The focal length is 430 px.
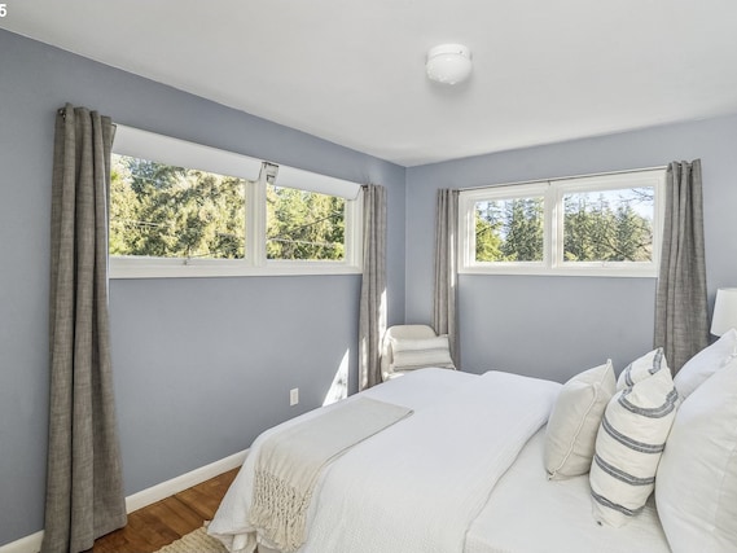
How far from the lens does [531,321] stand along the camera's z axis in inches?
147

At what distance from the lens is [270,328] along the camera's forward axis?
3.13 m

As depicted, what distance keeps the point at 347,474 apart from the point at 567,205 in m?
3.06

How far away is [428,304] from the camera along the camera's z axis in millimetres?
4302

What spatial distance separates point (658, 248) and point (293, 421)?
9.69 feet

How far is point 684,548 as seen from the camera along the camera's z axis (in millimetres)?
1133

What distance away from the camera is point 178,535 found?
7.13 feet

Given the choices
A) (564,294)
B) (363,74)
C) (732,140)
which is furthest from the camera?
(564,294)

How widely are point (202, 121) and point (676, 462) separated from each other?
2841mm

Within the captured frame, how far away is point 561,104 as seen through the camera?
2.75 metres

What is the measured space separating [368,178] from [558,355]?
89.9 inches

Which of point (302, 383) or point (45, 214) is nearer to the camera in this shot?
point (45, 214)

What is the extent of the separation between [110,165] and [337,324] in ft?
6.78

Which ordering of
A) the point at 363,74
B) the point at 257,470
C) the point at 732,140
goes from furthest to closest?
the point at 732,140 → the point at 363,74 → the point at 257,470

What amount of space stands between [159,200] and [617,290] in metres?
3.35

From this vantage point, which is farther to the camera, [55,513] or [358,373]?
[358,373]

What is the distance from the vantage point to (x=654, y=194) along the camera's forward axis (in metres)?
3.29

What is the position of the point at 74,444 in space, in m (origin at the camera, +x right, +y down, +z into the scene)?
(-1.41, 0.80, 2.02)

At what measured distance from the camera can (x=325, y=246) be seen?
370 cm

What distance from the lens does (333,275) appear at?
365cm

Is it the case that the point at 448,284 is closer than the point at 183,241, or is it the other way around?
the point at 183,241

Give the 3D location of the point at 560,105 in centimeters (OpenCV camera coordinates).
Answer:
(123, -110, 277)

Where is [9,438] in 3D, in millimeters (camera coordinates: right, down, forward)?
(-1658, 748, 1951)
